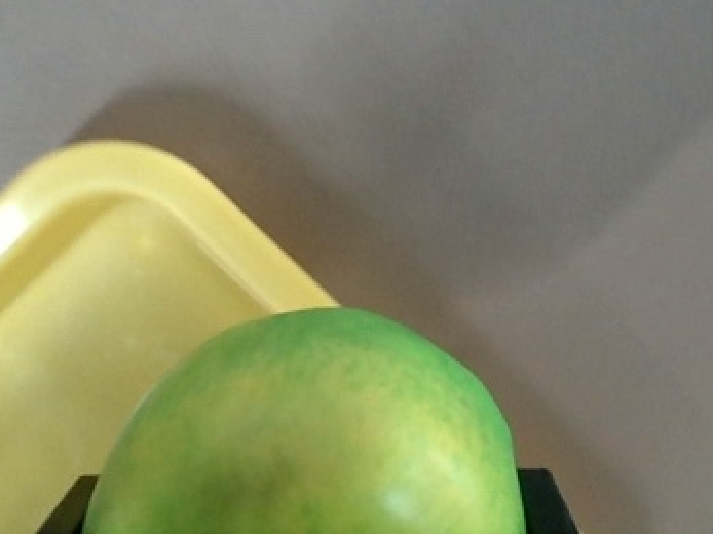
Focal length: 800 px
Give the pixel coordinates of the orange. not in view
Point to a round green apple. [307, 524]
